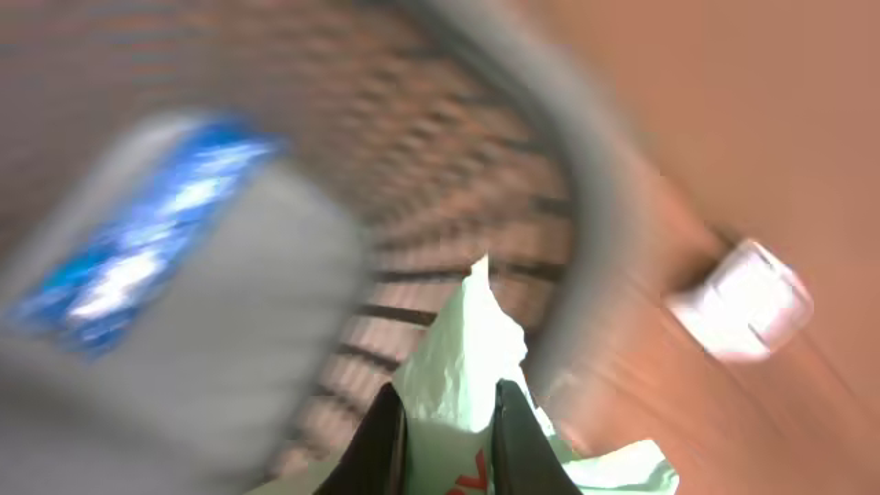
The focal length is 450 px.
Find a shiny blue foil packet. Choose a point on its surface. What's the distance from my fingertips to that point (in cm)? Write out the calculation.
Where the fingertips would meet: pixel (437, 407), depth ≈ 9.5 cm
Shiny blue foil packet: pixel (80, 308), depth ≈ 31.9 cm
Forward = object depth − fingertip depth = 31.9 − 9.5 = 22.4 cm
Right of the fingertips ≈ -26.0 cm
Down from the fingertips ≈ 0.9 cm
Distance = √(forward² + right² + down²) = √(22.4² + (-26.0)² + 0.9²) = 34.3 cm
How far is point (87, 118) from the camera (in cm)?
30.7
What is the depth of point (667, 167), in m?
0.642
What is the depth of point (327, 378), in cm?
38.7
